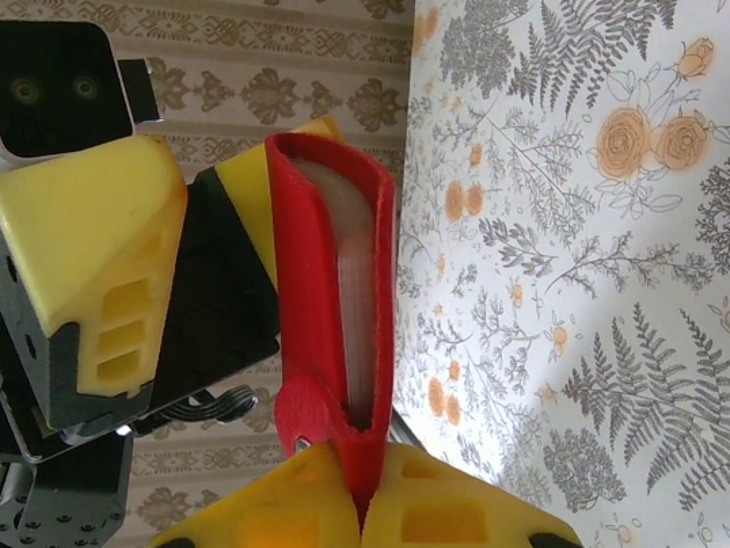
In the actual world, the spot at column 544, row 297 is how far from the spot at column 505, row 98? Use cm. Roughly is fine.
17 cm
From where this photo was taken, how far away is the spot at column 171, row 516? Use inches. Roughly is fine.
28 in
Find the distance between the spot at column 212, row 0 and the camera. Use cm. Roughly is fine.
62 cm
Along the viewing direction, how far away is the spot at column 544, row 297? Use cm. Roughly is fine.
38 cm
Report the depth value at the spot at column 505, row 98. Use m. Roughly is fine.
0.42 m
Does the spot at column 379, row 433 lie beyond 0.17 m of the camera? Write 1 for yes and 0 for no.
0
